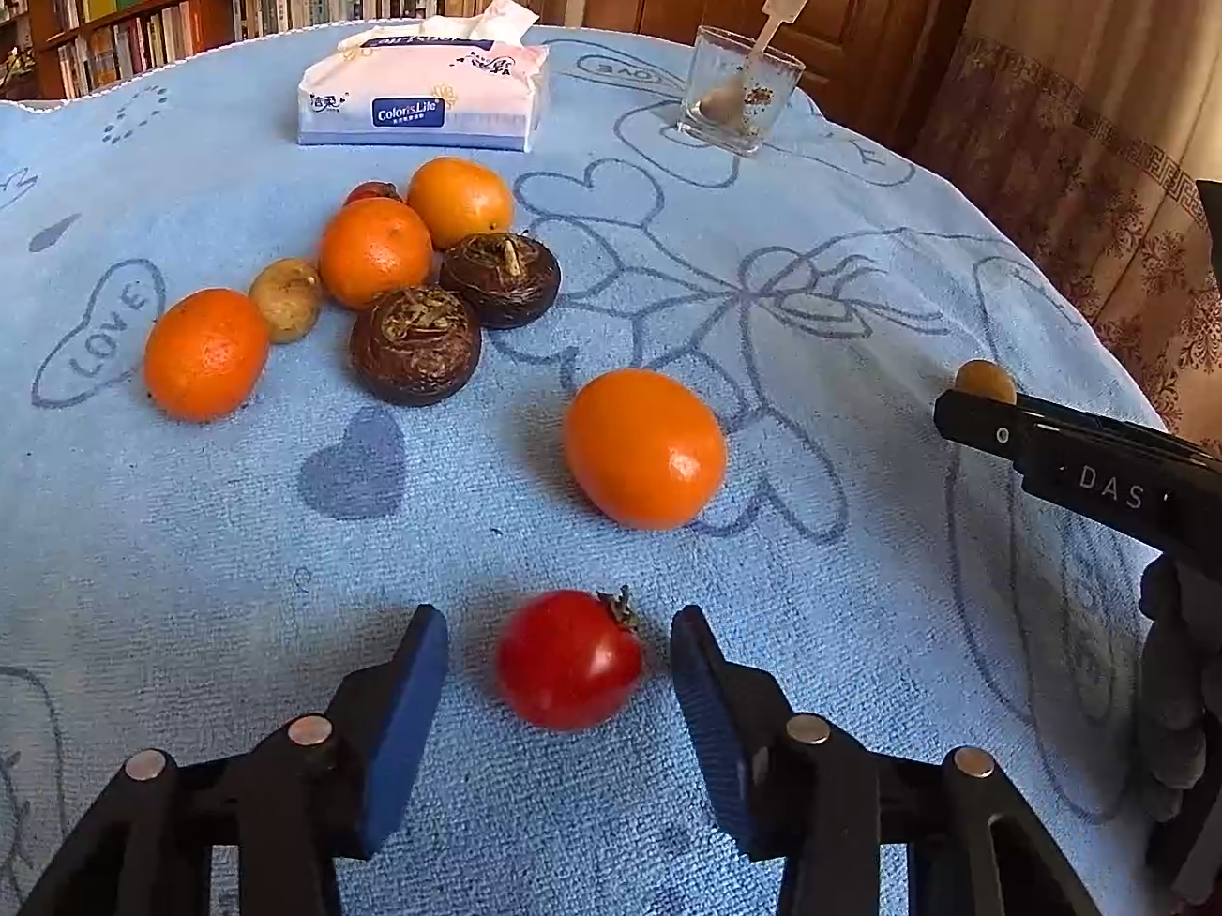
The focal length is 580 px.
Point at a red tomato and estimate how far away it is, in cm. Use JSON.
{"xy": [568, 651], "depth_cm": 10.4}
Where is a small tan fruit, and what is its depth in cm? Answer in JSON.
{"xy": [287, 292], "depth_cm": 15.9}
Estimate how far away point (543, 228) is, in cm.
22.2
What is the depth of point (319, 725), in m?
0.075
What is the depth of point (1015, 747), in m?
0.116
